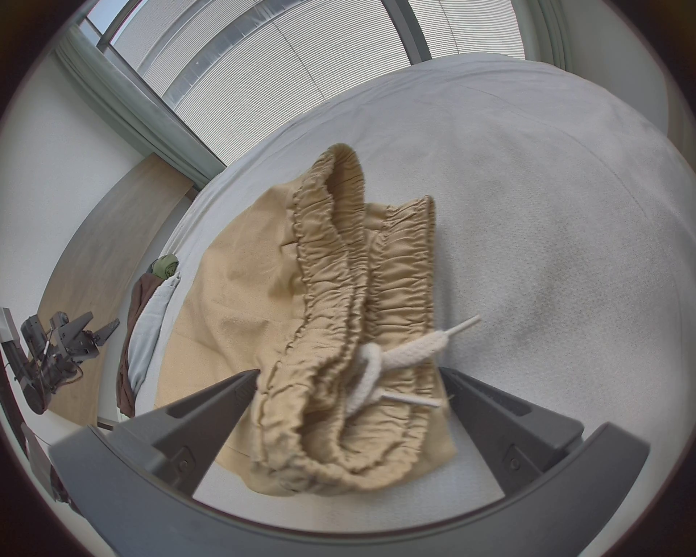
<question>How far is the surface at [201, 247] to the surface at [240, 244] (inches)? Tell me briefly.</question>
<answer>~11.6 in</answer>
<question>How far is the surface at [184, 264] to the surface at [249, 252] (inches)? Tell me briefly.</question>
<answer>~15.0 in</answer>
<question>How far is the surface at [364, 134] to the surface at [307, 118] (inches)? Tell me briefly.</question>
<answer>~19.6 in</answer>
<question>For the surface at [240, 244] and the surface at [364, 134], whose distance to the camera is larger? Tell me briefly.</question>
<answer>The more distant is the surface at [364, 134].</answer>
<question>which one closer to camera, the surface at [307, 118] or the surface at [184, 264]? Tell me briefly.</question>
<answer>The surface at [184, 264] is in front.</answer>
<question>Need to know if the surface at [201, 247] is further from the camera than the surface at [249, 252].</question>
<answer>yep</answer>
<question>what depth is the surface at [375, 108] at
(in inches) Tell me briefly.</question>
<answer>Looks like 11.1 in.</answer>
